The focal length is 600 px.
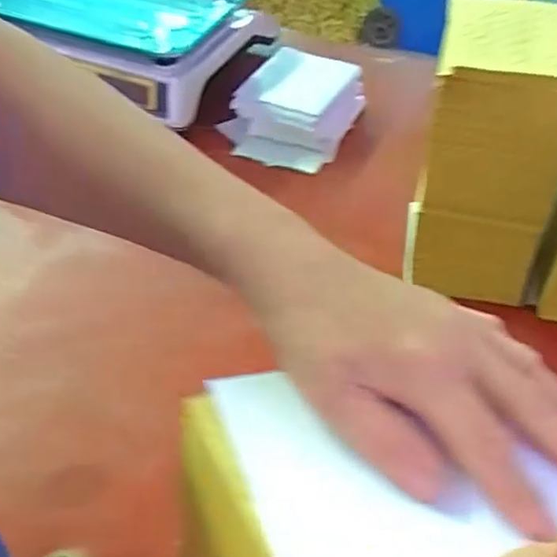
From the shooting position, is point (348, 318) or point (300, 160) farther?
point (300, 160)

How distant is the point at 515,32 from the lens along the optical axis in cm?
58.3

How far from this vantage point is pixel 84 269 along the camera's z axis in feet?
2.153

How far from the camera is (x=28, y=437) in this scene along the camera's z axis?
49.4 centimetres

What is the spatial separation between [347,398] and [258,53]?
0.767 metres

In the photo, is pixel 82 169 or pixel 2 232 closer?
pixel 82 169

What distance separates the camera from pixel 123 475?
47.5 centimetres

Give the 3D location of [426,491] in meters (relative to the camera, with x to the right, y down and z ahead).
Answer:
(0.060, 0.087, 0.230)

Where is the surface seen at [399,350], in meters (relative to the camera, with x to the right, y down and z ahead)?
(0.050, 0.030, 0.238)

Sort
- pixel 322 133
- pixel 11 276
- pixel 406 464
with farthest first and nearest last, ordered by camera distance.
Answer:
1. pixel 322 133
2. pixel 11 276
3. pixel 406 464

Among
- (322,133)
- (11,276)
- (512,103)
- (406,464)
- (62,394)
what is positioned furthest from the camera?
(322,133)

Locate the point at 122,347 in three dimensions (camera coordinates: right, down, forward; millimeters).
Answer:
(-147, 70, 584)

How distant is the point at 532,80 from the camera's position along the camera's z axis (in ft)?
1.533

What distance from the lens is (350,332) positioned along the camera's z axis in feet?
0.789

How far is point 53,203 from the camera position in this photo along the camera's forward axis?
1.108 ft

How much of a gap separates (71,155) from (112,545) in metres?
0.285

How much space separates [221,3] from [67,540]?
0.706 metres

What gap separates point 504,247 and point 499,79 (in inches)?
6.16

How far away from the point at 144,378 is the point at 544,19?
497 millimetres

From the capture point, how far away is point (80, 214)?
0.334 meters

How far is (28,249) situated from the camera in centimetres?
66.5

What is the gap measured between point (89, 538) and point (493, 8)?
0.571m

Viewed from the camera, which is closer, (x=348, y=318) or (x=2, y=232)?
(x=348, y=318)
